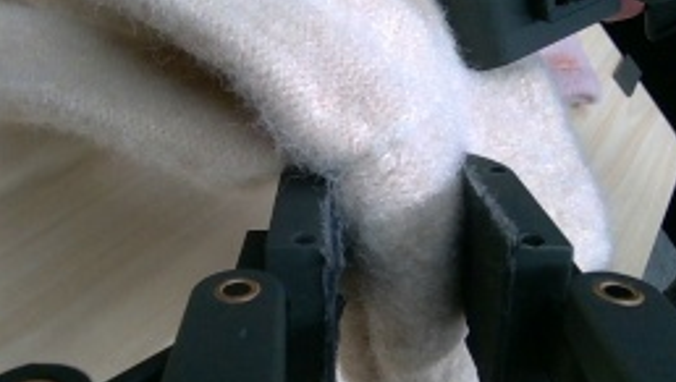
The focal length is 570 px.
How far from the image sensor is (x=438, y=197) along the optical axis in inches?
3.69

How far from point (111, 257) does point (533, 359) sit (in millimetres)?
133

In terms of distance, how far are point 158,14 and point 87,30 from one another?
21 mm

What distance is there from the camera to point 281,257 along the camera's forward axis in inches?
2.96

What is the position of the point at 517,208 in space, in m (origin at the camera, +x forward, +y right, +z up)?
(0.082, 0.026, -0.002)

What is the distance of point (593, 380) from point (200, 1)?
0.225ft

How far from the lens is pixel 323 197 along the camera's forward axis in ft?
0.28

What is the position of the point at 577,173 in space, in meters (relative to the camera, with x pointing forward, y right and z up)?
(0.154, 0.065, 0.005)

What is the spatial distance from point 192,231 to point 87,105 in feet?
0.34

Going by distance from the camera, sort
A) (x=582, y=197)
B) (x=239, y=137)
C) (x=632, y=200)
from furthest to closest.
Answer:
(x=632, y=200) > (x=582, y=197) > (x=239, y=137)

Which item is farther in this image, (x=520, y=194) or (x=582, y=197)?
(x=582, y=197)

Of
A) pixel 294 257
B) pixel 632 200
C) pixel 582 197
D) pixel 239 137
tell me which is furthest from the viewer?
pixel 632 200

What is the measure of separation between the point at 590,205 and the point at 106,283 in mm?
141

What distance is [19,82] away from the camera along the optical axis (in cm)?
9.0

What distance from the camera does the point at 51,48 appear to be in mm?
91

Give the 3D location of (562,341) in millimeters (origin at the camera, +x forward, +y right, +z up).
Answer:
(75, 29, -20)

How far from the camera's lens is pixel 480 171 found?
9.5cm

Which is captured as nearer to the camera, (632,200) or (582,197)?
(582,197)

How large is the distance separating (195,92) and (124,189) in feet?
0.32

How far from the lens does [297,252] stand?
75mm

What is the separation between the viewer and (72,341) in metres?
0.16

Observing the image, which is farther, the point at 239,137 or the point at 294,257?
the point at 239,137

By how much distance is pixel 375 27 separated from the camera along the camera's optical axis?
89mm
